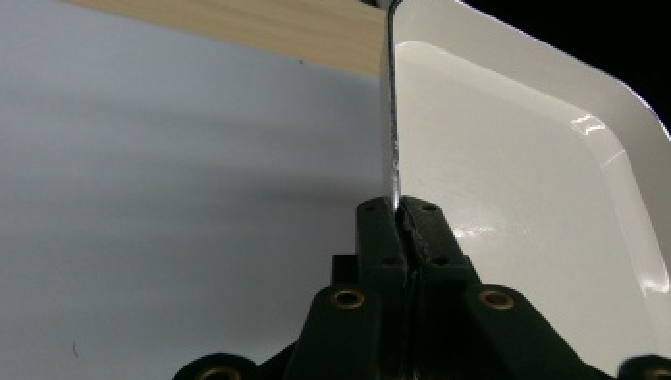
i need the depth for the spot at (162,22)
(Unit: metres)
~0.233 m
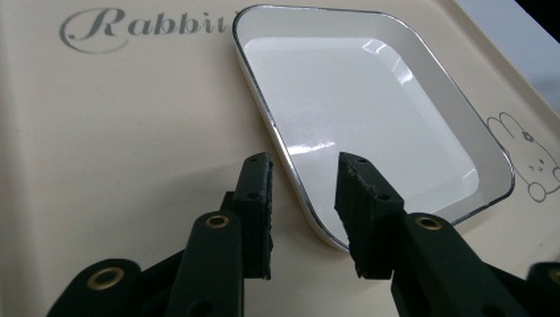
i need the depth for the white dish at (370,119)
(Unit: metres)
~0.189 m
